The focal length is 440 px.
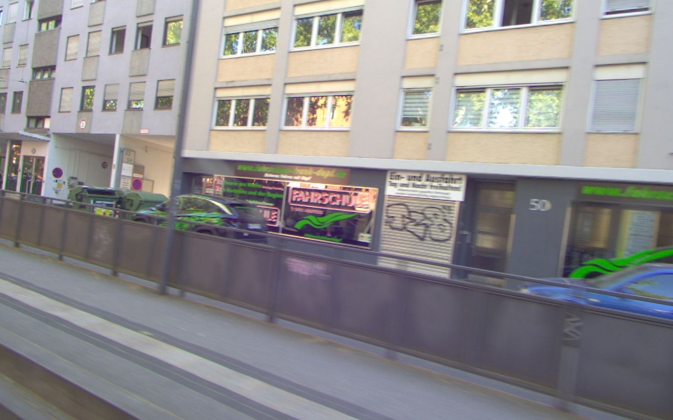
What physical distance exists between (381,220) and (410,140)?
99.8 inches

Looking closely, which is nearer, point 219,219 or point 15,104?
point 219,219

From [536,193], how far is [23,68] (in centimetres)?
2870

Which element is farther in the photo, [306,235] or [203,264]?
[306,235]

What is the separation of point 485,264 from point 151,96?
15772mm

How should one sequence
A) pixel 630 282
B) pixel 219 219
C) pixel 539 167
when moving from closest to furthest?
pixel 630 282 → pixel 219 219 → pixel 539 167

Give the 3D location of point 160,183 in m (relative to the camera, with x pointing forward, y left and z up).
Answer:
(22.84, 9.44, 1.39)

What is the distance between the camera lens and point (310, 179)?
15.3 metres

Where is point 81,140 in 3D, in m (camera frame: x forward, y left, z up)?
(25.03, 15.07, 3.97)

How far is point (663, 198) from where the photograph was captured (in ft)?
35.3

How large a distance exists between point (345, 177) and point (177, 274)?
969cm

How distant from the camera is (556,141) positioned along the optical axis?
11862 millimetres

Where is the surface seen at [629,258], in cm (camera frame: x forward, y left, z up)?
(1099, -705, -114)

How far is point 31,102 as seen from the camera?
24.5 metres

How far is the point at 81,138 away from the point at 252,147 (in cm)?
1384

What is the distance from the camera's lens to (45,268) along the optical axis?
6013 mm

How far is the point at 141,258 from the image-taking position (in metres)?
5.89

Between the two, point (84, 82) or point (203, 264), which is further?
point (84, 82)

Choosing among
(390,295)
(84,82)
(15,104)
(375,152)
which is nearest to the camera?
(390,295)

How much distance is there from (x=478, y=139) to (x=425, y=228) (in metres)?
2.89

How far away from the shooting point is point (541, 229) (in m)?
11.9

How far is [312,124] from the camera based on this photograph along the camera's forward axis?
18415mm

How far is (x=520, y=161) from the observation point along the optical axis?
12.2 metres
